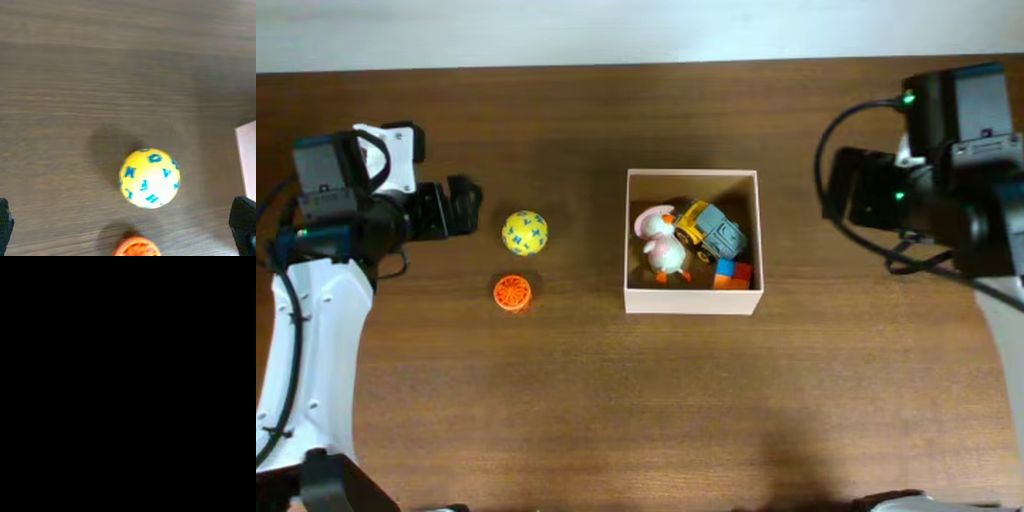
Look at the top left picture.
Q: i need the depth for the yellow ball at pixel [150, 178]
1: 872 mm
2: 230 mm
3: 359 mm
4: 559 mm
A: 2
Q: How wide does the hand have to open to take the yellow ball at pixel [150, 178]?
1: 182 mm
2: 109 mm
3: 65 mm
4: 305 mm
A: 3
